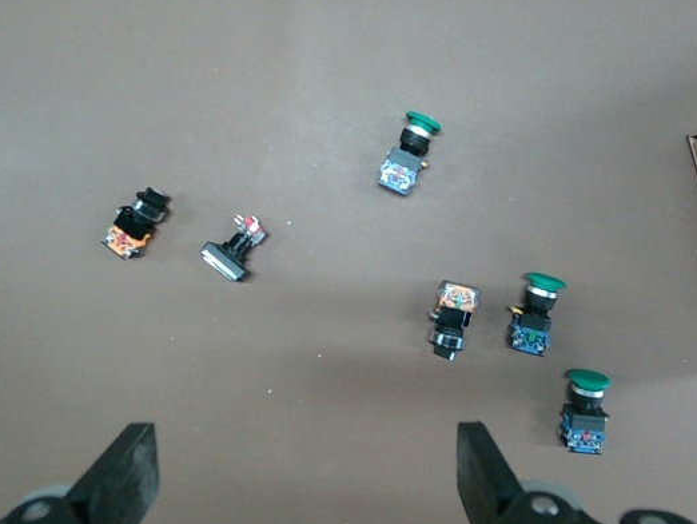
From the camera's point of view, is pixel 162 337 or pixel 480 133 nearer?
pixel 480 133

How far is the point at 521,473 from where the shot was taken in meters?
0.550

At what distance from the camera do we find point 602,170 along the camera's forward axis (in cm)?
51.9

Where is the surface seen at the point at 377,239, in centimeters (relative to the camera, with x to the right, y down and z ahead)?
(3.0, -2.3, 54.0)

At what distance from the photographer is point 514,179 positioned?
0.526 meters

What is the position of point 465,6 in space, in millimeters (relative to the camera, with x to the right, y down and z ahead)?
(118, -258, 515)

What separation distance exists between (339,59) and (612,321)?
1.271ft

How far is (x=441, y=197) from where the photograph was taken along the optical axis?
1.745ft

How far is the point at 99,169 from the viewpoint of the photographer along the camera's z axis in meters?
0.555

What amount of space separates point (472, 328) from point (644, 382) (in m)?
0.184

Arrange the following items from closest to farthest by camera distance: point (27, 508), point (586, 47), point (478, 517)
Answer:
point (27, 508) < point (478, 517) < point (586, 47)

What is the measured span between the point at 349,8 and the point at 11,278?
1.553ft

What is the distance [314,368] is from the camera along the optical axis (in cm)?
55.6

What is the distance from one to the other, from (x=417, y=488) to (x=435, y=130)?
37.7 centimetres

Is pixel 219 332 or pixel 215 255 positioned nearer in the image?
pixel 215 255

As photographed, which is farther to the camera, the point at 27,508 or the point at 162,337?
the point at 162,337

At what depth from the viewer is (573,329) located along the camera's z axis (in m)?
0.534

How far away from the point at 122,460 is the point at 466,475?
0.090 meters

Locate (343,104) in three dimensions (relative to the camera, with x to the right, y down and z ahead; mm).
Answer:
(-5, -162, 531)

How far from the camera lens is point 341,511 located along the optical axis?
1.862 ft

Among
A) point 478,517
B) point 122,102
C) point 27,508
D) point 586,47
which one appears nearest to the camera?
point 27,508

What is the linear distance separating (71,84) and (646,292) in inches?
25.36

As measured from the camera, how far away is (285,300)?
0.552 meters
